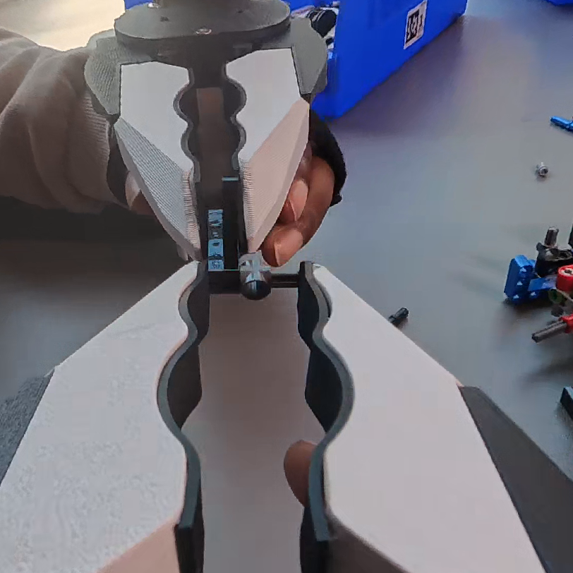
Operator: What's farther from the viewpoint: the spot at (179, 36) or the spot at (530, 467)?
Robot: the spot at (179, 36)
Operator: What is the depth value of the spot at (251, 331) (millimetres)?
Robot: 275 mm
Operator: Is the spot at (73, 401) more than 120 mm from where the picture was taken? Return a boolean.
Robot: false
